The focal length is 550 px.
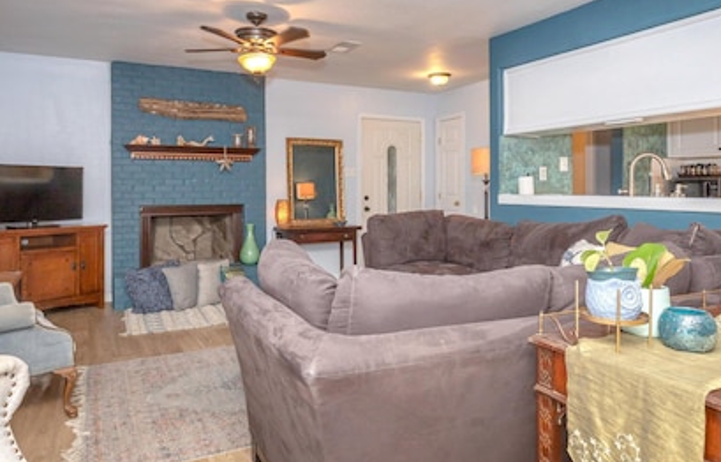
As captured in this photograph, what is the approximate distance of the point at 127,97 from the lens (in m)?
5.92

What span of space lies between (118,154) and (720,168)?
639 centimetres

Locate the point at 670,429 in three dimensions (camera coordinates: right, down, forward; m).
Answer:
(0.63, 0.40, 1.14)

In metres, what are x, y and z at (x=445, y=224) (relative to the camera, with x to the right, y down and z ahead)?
(0.82, -0.06, 5.37)

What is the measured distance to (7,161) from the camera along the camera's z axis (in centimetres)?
554

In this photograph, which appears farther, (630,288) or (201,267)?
(201,267)

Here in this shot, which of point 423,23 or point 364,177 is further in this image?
point 364,177

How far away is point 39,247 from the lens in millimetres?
5243

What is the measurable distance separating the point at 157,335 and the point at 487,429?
3619mm

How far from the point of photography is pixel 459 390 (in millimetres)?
1623

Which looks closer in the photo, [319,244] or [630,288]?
[630,288]

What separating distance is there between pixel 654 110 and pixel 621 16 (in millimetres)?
722

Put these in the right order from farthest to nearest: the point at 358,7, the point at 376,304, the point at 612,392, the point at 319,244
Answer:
the point at 319,244 → the point at 358,7 → the point at 376,304 → the point at 612,392

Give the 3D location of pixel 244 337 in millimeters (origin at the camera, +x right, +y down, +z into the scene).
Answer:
(-427, 390, 2053)

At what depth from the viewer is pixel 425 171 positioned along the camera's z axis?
26.1 feet

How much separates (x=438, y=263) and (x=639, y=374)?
400 centimetres

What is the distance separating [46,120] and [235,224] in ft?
7.19

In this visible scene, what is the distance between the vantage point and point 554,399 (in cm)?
148

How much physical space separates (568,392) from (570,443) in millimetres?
139

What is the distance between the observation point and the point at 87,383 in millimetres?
3472

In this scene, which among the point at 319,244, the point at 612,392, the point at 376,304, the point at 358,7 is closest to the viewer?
the point at 612,392

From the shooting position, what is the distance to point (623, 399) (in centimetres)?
125

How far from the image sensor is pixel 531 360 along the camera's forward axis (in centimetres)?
172
